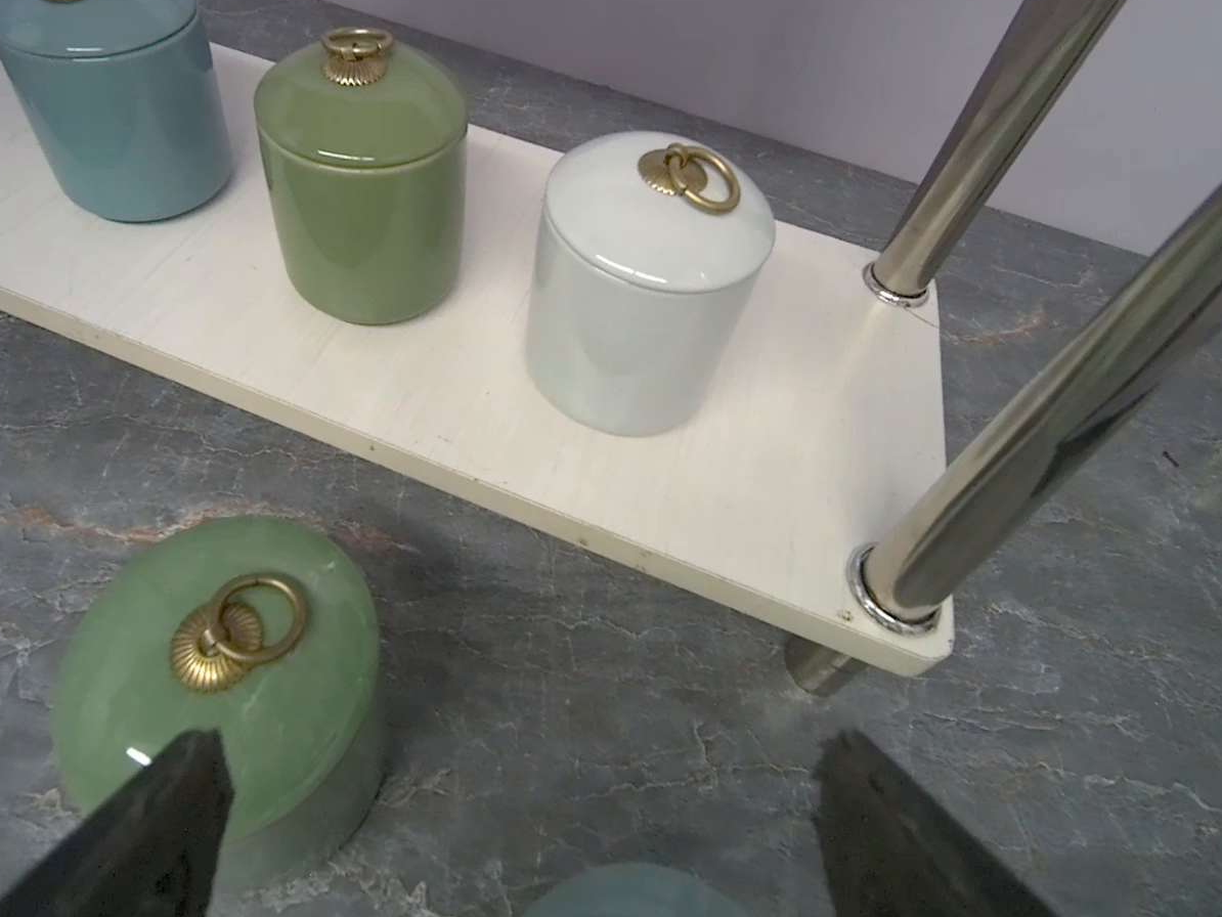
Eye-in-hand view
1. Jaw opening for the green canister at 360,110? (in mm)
69 millimeters
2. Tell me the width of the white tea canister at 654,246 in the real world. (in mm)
69 millimeters
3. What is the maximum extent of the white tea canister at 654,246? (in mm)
97 millimeters
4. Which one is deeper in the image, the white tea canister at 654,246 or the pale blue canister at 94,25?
the pale blue canister
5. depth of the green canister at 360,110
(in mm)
231 millimeters
